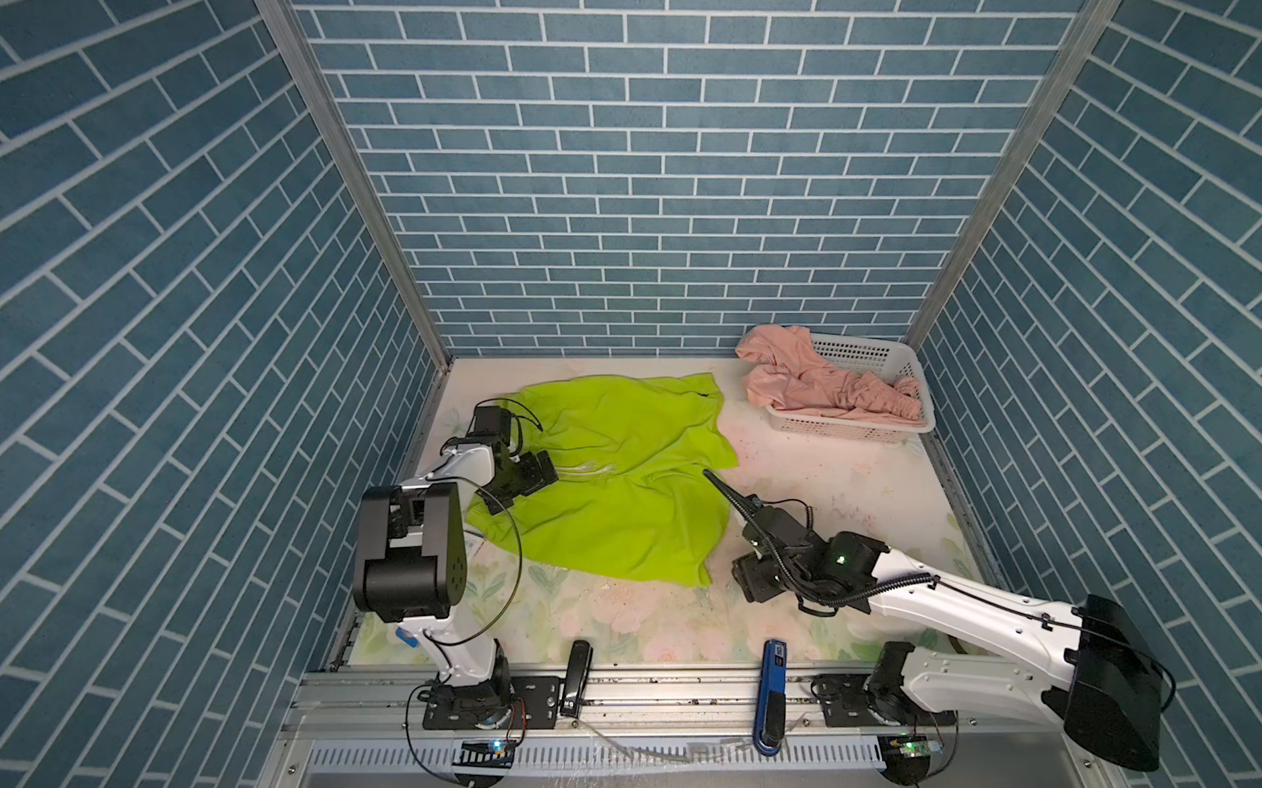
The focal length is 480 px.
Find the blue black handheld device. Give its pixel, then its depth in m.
(768, 731), 0.686 m
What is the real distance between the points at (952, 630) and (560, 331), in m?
1.010
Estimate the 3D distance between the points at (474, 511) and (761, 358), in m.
0.689
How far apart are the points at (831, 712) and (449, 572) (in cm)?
61.9
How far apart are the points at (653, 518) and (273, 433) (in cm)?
62.6
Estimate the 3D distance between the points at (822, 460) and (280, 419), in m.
0.991
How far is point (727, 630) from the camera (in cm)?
82.7
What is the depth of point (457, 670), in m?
0.603
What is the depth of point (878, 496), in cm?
98.8
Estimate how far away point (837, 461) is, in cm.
104.9
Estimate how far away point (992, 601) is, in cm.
47.9
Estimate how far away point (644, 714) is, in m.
0.746
